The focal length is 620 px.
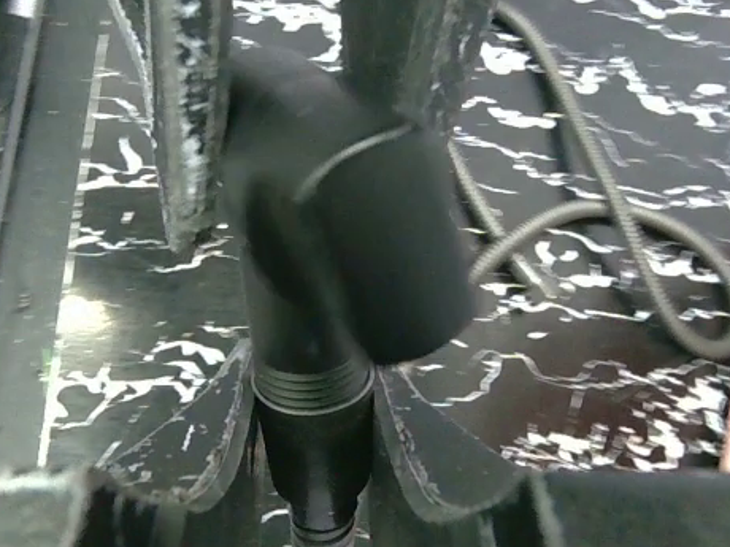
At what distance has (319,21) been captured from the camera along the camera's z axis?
43.9 cm

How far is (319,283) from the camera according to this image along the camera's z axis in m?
0.074

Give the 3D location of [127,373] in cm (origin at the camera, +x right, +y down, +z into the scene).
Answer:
(-12.3, 5.2, 31.6)

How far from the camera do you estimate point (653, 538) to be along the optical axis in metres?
0.033

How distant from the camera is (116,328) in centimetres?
32.1

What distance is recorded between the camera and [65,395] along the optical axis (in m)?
0.302

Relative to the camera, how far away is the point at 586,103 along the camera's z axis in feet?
1.668

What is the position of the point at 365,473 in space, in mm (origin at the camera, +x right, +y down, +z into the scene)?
(0, 24, 74)

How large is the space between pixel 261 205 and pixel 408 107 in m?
0.022

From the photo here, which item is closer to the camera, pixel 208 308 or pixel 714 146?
pixel 208 308

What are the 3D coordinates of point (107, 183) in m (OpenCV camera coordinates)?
(-0.147, -0.052, 0.346)

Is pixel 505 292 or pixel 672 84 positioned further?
pixel 672 84

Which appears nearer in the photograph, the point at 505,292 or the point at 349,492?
the point at 349,492

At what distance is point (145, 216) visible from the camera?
34.7 centimetres

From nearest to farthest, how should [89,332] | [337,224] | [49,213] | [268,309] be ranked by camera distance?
[337,224]
[268,309]
[89,332]
[49,213]

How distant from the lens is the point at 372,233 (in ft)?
0.230

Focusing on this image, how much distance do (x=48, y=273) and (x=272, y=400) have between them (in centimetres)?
27.7

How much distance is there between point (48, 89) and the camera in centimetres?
36.2

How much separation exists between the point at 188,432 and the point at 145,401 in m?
0.246

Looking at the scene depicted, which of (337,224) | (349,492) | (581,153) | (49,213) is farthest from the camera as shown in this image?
(581,153)

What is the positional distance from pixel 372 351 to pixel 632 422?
0.395 metres

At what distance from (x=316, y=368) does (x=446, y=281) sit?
0.033 m
